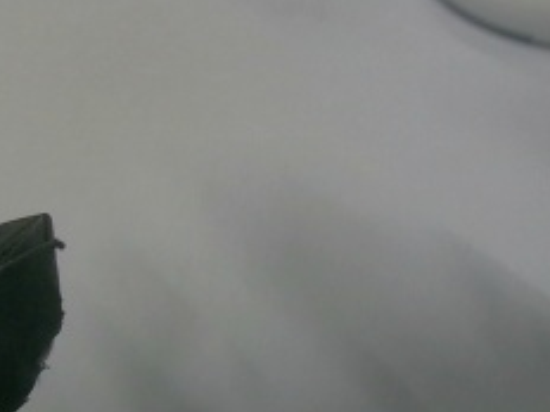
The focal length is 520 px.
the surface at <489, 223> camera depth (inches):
6
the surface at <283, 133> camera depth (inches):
7
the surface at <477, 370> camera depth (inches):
5
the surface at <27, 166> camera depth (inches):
7
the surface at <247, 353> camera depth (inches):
5
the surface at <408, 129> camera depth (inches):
7
